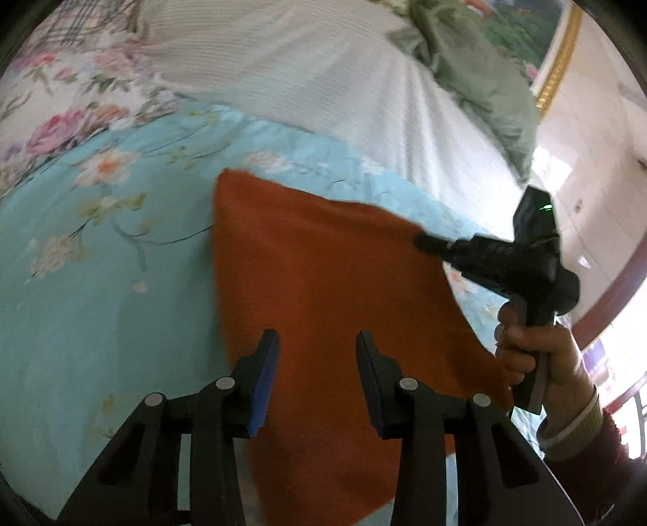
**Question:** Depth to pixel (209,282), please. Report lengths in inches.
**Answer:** approximately 7 inches

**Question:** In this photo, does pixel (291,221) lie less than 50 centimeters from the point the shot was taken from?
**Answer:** yep

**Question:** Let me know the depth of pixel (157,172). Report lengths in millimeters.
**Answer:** approximately 240 millimeters

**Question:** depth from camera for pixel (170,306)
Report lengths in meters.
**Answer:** approximately 0.16 meters

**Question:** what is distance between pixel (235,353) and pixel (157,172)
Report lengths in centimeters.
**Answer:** approximately 24 centimeters

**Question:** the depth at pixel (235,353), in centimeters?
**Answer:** approximately 15 centimeters

